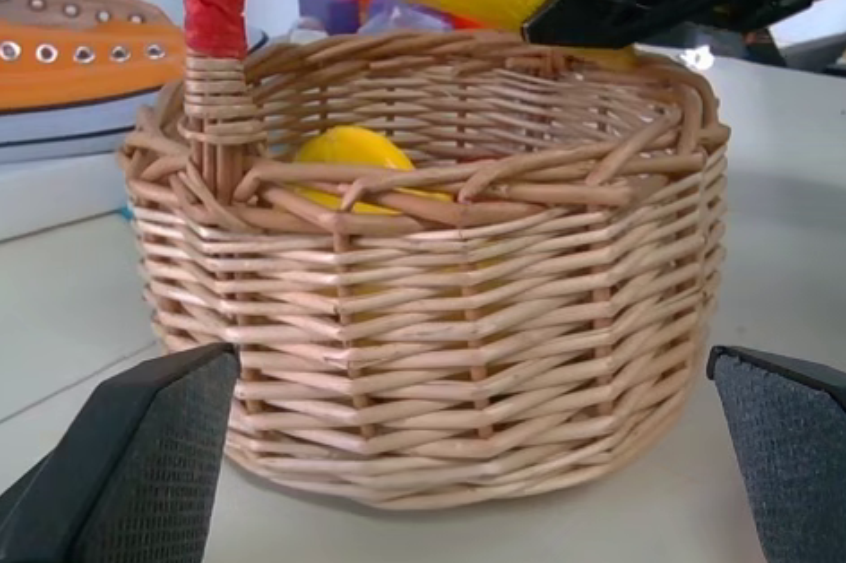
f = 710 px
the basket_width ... 0.168 m.
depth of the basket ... 0.179 m.
